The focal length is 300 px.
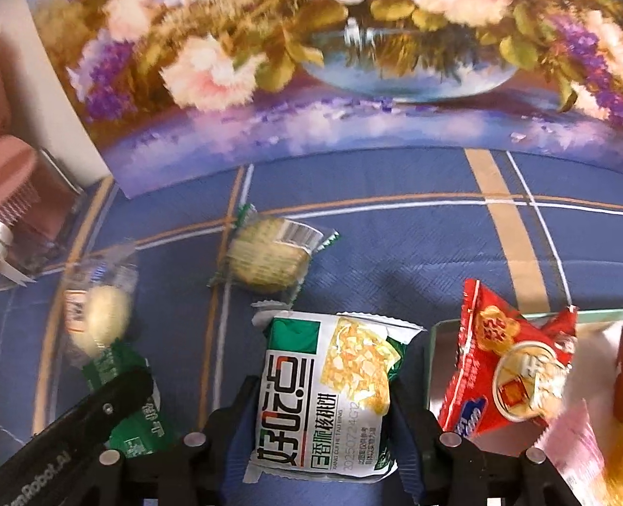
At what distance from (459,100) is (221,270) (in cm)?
23.2

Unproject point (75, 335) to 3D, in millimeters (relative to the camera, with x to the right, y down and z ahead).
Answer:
(-177, 52, 165)

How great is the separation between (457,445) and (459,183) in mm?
199

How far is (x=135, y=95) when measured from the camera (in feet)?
0.681

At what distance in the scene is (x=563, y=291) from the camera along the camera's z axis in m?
0.148

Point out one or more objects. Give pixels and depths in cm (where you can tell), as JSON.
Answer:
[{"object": "floral painting", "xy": [338, 59], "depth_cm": 19.1}, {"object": "glass tray", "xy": [440, 350]}, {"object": "white walnut-cake packet", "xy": [328, 399], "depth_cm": 9.1}, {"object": "red packet", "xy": [508, 375], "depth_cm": 9.2}]

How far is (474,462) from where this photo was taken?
0.179 ft

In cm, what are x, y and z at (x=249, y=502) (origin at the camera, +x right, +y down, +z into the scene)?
(-3.7, 13.9, 12.2)

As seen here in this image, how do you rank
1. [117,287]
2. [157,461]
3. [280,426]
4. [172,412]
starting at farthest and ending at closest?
[117,287] → [172,412] → [280,426] → [157,461]

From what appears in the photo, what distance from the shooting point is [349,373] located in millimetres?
95

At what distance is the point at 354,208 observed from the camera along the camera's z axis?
0.215m

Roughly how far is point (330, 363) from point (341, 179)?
0.168 meters

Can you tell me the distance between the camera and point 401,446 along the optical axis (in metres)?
0.077

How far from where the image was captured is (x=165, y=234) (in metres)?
0.246

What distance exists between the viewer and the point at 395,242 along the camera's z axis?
193 mm

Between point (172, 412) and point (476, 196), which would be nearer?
point (172, 412)

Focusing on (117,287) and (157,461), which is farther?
(117,287)

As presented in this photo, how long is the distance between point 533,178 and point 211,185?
0.291m
